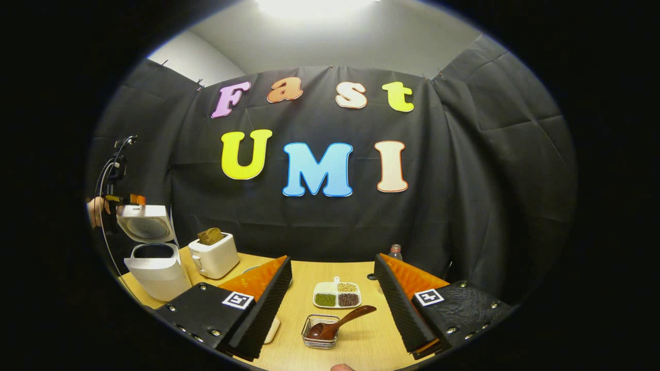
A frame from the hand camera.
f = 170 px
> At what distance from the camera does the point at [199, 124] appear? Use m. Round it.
That's 0.75 m.
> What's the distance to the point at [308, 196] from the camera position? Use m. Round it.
About 0.81 m from the camera.
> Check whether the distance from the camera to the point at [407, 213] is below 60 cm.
no
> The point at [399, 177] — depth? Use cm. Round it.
Close to 80 cm.
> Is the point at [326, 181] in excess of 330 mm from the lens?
yes
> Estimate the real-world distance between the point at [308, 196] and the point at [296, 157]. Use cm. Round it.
My estimate is 23 cm.
